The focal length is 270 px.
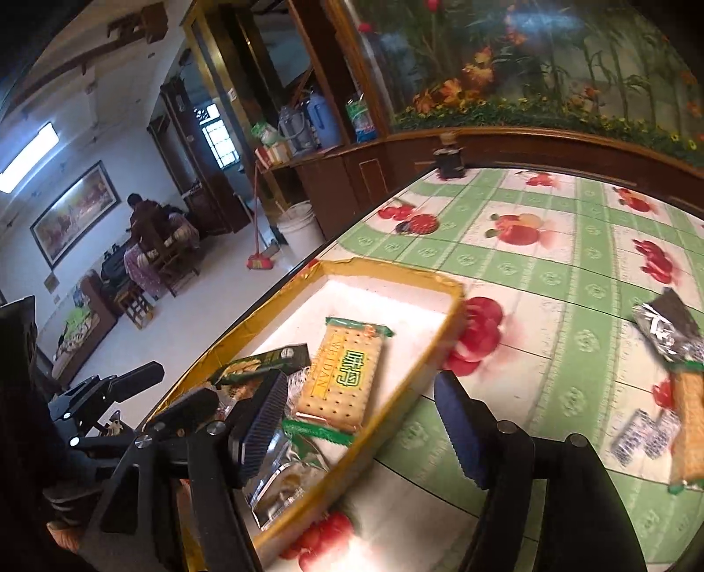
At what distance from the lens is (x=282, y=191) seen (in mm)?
1936

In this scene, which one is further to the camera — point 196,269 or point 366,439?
point 196,269

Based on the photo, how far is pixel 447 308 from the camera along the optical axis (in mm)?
221

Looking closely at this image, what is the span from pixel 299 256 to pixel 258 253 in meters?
0.49

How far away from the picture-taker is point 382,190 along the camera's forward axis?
1.42 metres

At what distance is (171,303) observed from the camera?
98.03 inches

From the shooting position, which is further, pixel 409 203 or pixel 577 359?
pixel 409 203

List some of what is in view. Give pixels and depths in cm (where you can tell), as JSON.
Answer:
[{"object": "tablecloth", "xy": [550, 282], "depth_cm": 22.1}, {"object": "foil snack", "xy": [664, 328]}]

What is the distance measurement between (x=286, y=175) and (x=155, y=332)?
77.45 inches

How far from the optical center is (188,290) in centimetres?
253.9

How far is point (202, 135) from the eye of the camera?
264.9 cm

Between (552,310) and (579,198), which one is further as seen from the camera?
(579,198)

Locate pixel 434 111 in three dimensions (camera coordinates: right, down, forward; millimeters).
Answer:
(356, -901, 1005)

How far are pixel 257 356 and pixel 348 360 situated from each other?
9.5 centimetres

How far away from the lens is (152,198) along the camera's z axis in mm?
3351

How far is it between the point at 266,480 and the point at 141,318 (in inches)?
135.37

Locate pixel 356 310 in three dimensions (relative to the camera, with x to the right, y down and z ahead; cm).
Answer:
(-0.3, 0.8, 27.9)

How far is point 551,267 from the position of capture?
23.4 centimetres
